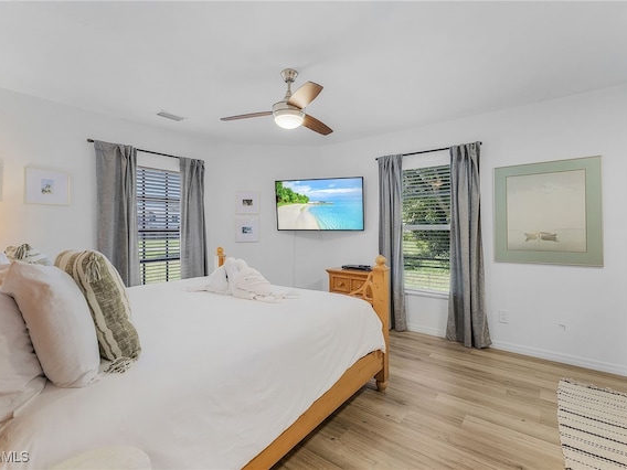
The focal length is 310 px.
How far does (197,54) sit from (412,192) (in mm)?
2907

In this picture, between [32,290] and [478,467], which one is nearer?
[32,290]

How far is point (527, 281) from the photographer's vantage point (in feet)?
10.9

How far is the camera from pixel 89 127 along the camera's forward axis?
10.6 feet

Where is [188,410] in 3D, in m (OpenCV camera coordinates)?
(-0.44, 0.62, 1.09)

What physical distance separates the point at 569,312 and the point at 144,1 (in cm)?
425

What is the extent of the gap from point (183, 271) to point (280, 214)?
1583mm

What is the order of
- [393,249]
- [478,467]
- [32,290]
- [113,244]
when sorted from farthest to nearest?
[393,249] > [113,244] > [478,467] > [32,290]

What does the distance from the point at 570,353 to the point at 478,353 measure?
2.62 feet

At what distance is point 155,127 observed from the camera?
3.79 metres

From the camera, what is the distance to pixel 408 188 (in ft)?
13.4

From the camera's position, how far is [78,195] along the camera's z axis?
126 inches

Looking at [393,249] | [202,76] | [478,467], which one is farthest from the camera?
[393,249]

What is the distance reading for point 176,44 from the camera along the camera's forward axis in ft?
6.95

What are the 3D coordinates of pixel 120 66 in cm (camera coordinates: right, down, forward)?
(-151, -131, 238)

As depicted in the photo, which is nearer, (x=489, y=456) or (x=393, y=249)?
(x=489, y=456)

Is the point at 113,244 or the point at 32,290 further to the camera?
the point at 113,244

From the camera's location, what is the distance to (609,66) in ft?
8.34

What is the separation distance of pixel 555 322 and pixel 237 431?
10.9 ft

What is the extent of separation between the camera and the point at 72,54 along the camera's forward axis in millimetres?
2201

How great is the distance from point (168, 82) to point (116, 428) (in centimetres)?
266

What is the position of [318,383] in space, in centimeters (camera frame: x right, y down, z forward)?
(3, 83, 175)

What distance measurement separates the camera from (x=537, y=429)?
2.03 m
